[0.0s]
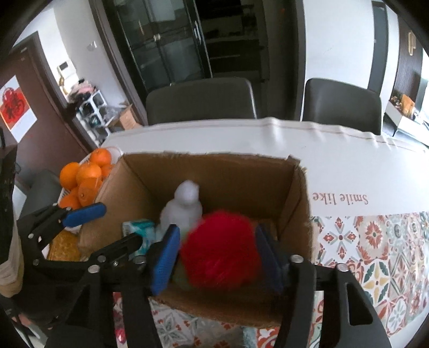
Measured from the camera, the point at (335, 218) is 24.7 cm away.
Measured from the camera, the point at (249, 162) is 16.6 cm away.
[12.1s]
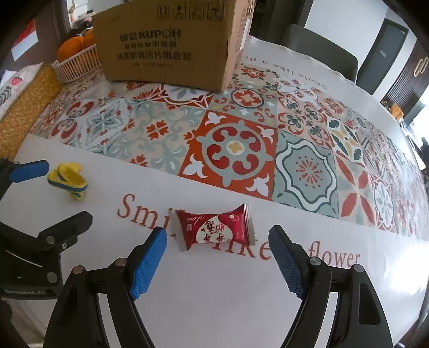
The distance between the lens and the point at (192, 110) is 19.2 cm.
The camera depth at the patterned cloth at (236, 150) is 17.3 cm.
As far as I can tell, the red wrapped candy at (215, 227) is 11.9 cm from the camera.
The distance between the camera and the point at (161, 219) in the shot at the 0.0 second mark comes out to 24.1 cm.
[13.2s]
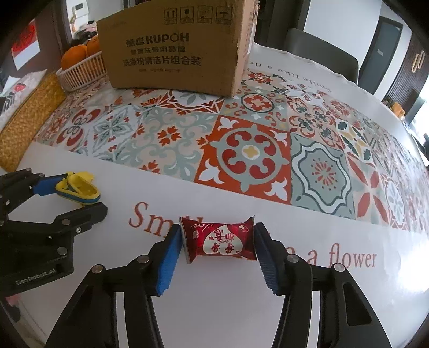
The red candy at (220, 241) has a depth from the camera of 10.5 cm.
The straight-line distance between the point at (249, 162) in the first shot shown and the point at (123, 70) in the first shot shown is 162.1 cm.
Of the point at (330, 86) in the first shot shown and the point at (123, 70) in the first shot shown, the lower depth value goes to the point at (330, 86) in the first shot shown.
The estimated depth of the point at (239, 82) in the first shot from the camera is 40.4 cm.
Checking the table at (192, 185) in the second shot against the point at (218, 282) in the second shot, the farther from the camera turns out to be the table at (192, 185) in the second shot.
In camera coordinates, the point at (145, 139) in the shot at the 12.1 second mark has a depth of 17.0 cm.
